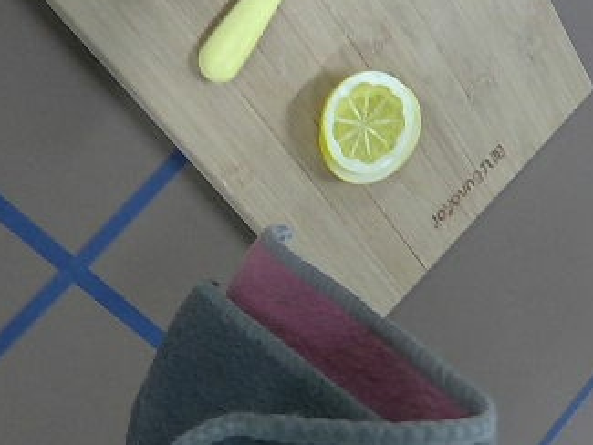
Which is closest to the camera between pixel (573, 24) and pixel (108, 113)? Pixel (108, 113)
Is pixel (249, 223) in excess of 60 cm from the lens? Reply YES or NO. NO
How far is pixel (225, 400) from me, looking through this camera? 17 cm
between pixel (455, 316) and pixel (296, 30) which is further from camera Pixel (455, 316)
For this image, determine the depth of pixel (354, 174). 47 cm
